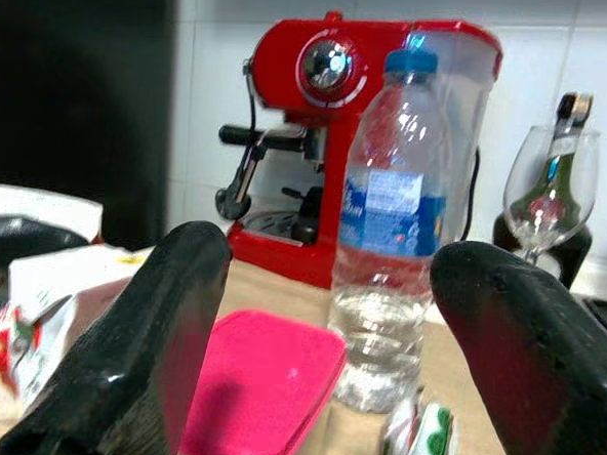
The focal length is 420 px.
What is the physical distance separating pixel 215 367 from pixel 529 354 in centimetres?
12.9

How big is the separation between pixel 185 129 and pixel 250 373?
66.7 cm

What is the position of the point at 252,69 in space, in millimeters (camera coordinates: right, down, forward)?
(-55, -172, 446)

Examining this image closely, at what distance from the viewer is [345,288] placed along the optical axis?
0.820 ft

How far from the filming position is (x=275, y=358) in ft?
0.585

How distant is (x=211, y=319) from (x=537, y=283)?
0.211 ft

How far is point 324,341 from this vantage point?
0.637 feet

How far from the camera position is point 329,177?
432 mm

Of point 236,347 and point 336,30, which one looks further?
point 336,30

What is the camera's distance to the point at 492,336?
0.254 ft

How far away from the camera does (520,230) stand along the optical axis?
423mm

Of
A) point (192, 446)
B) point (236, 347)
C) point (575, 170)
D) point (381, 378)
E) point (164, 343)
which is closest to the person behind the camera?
point (164, 343)

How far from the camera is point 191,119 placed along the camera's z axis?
0.750 metres

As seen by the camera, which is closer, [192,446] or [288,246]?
[192,446]

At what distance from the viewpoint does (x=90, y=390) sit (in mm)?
54

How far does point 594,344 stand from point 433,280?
1.80 inches

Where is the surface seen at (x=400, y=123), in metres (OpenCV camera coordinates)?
(0.052, -0.056, 0.223)
